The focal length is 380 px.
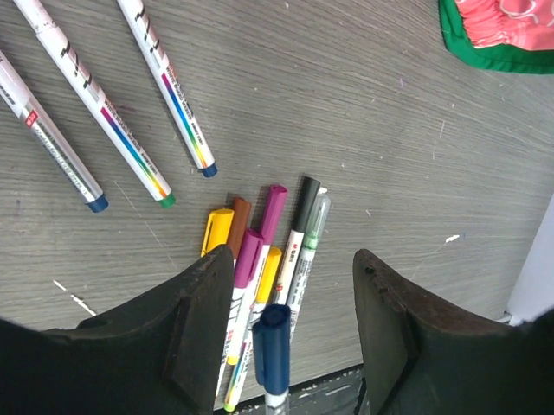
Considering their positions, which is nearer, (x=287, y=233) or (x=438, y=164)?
(x=287, y=233)

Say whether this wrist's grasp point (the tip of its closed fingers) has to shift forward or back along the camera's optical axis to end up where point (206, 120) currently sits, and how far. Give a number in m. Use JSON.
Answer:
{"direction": "forward", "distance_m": 0.072}

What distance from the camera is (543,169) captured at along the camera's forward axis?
0.527 metres

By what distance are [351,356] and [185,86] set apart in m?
0.323

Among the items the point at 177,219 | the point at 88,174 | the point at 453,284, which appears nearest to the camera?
the point at 88,174

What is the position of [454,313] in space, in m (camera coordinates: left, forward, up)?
(-0.038, 0.077, -0.023)

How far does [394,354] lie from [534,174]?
0.561 meters

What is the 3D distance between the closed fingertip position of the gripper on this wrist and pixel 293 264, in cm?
14.1

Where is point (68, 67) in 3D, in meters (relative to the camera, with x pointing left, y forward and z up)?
(0.092, 0.169, 0.062)

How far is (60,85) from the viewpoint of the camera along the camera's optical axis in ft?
0.579

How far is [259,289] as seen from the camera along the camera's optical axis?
0.905ft

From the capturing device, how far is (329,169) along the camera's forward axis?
0.287 m

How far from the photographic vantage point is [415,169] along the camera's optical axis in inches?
13.80

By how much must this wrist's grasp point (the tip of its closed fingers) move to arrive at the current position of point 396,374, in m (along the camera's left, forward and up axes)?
(-0.019, -0.072, -0.016)

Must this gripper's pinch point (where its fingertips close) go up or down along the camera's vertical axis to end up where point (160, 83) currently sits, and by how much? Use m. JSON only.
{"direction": "up", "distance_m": 0.082}

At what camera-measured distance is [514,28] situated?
287 millimetres

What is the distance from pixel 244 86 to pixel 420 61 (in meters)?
0.167

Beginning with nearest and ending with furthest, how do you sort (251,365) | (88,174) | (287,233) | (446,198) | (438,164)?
(88,174) → (287,233) → (251,365) → (438,164) → (446,198)

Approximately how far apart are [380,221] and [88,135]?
0.822 feet

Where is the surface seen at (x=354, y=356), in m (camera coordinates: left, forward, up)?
(-0.084, 0.400, -0.162)

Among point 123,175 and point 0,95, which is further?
point 123,175

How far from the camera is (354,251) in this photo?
0.338m

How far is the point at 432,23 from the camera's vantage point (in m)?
0.298

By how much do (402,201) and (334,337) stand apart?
0.492 feet

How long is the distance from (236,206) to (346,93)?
0.117 m

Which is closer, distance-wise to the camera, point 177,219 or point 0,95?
point 0,95

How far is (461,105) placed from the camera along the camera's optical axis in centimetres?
35.8
